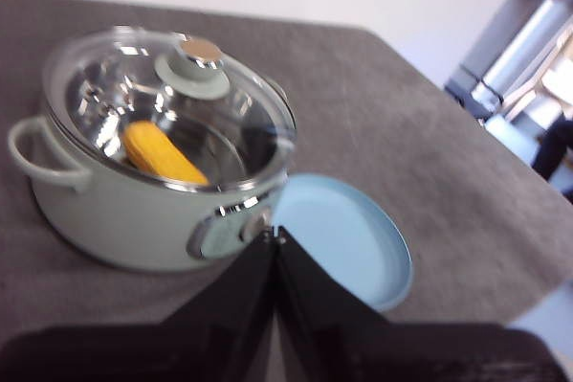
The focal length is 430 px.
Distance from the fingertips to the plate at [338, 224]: forty-four centimetres.
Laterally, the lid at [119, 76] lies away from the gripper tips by sixteen centimetres to the left.
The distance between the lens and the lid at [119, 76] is forty-four centimetres.
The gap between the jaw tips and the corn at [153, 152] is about thirty-two centimetres.
